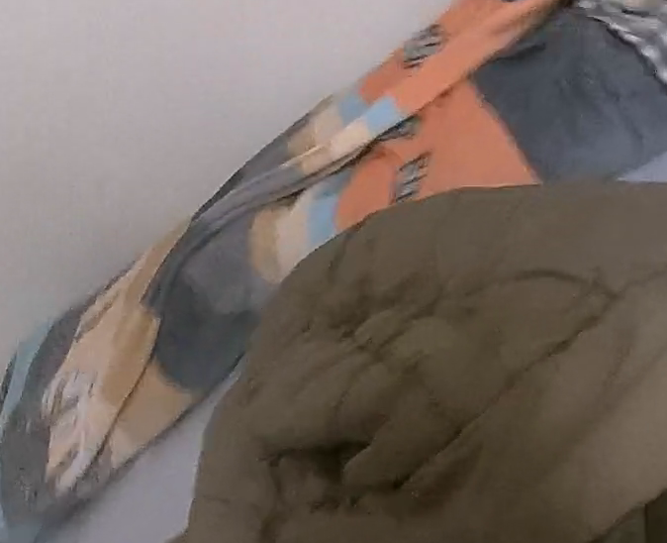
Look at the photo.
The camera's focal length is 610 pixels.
### What's the distance between the surface at x=428, y=491 and the surface at x=344, y=3 in cm? Roughly is fine. Answer in a sentence.
The real-world distance between the surface at x=428, y=491 and the surface at x=344, y=3 is approximately 86 centimeters.

### The surface at x=35, y=493 vs the surface at x=428, y=491: how much deeper into the scene is the first in cm? Roughly is fine. Answer in a sentence.
The difference in camera distance, the surface at x=35, y=493 minus the surface at x=428, y=491, is 59 centimeters.

### Depth estimate for the surface at x=549, y=538, please. I need it in cm. Roughly is fine. Answer in a sentence.
The camera is separated from the surface at x=549, y=538 by 14 centimeters.

### i need the depth for the surface at x=344, y=3
I need it in cm. Roughly is fine. Answer in a sentence.
The surface at x=344, y=3 sits 88 centimeters from the camera.

### What is the true 3D distance from the surface at x=549, y=538 to the surface at x=123, y=536 in cm? Roughly is fine. Answer in a sentence.
Between the surface at x=549, y=538 and the surface at x=123, y=536, the distance is 59 centimeters.

### Which is the closer of the two, the surface at x=123, y=536 or the surface at x=100, y=225? Answer in a sentence.
Between the surface at x=123, y=536 and the surface at x=100, y=225, the one more in the foreground is the surface at x=123, y=536.

